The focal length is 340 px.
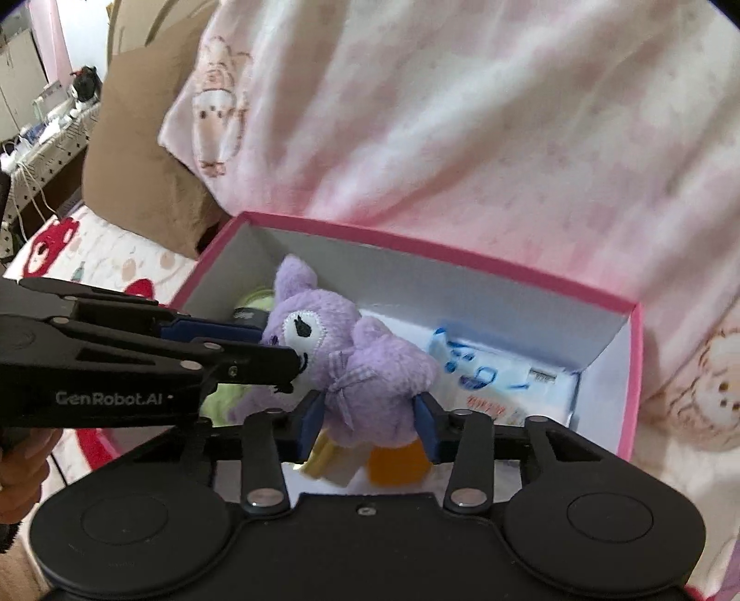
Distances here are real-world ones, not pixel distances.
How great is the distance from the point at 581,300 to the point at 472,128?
0.373 feet

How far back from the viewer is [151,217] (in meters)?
0.384

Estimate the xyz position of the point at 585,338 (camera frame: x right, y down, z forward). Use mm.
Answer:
(138, 10, 188)

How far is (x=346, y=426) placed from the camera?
5.12 inches

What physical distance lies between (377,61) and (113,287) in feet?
1.494

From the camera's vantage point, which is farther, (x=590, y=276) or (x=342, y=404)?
(x=590, y=276)

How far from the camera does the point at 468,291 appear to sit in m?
0.210

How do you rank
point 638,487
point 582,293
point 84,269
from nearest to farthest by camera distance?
point 638,487 < point 582,293 < point 84,269

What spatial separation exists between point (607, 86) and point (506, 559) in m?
0.193

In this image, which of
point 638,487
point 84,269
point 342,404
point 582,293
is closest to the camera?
point 638,487

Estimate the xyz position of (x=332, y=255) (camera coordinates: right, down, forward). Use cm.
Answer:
(-2.5, -4.8, 24.2)

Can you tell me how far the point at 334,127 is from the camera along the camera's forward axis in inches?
8.39

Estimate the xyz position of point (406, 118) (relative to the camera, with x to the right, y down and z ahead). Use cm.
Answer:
(2.4, -12.7, 18.8)

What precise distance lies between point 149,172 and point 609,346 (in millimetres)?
520

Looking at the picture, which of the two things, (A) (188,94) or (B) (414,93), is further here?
(A) (188,94)

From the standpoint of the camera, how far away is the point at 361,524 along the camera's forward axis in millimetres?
52

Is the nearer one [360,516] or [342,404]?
[360,516]

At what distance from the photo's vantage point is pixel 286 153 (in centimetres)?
24.0

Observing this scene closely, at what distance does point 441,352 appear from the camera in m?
0.247

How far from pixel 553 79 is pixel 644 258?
109 millimetres

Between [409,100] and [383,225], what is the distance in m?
0.094

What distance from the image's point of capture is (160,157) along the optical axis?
13.31 inches

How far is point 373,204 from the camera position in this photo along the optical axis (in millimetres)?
237
